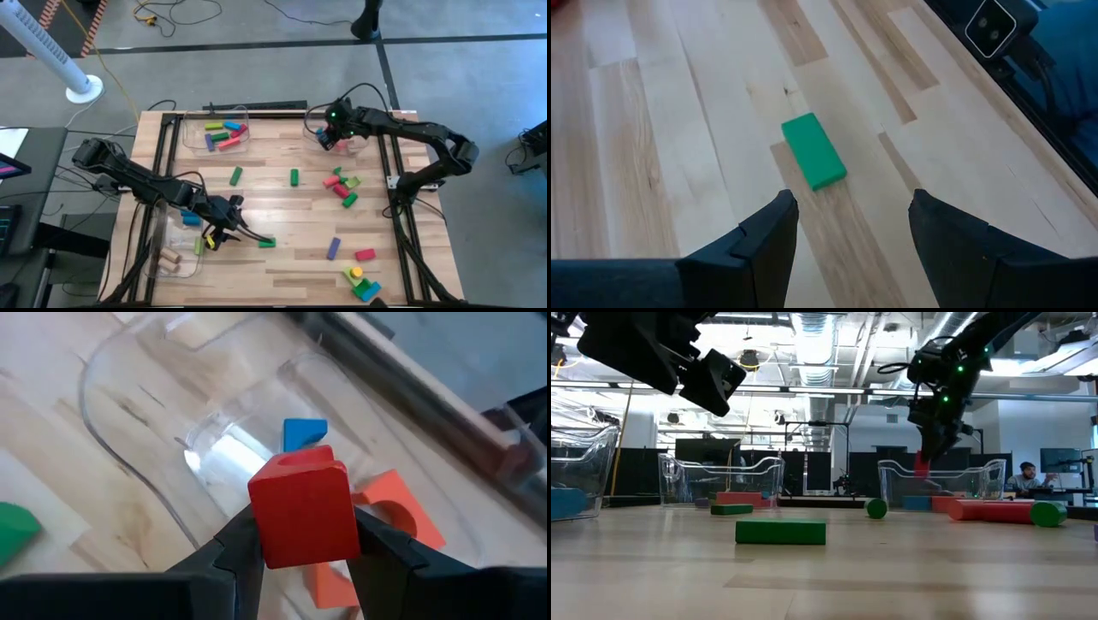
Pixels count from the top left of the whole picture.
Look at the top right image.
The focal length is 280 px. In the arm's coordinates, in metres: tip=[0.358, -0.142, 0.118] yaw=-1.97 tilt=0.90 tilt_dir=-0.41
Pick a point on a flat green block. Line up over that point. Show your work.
Flat green block: pixel (813, 151)
Going straight down, the gripper lands at: (841, 258)
Error right in the picture ~ -0.021 m
Error up in the picture ~ 0.077 m
Picture right, in the arm's axes = (cos(yaw), sin(yaw)) = (cos(-1.97), sin(-1.97)) = (-0.389, -0.921)
Picture up, in the arm's axes = (-sin(yaw), cos(yaw)) = (0.921, -0.389)
Move = error right * picture right + error up * picture up = -0.021 * (-0.389, -0.921) + 0.077 * (0.921, -0.389) = (0.079, -0.011) m
Goal = tip + move = (0.358, -0.142) + (0.079, -0.011) = (0.437, -0.153) m
Distance to move = sqrt(0.079**2 + (-0.011)**2) = 0.080 m
Already lined up (within 0.02 m)? 0.080 >= 0.02, so no
